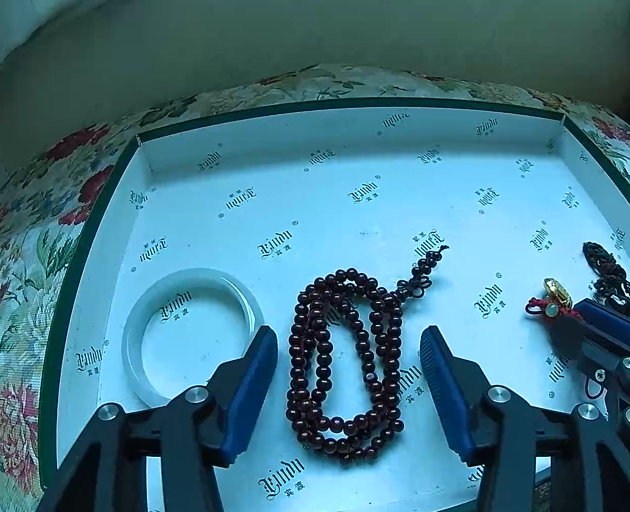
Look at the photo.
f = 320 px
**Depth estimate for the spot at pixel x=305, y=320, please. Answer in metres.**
0.125

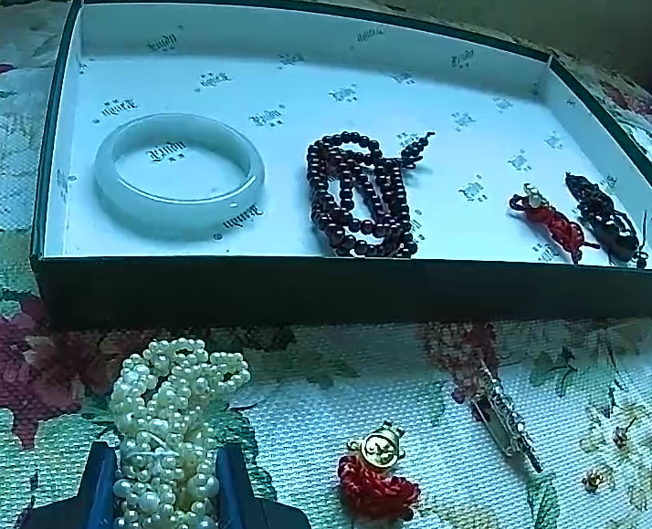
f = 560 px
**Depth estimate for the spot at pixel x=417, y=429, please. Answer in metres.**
0.180

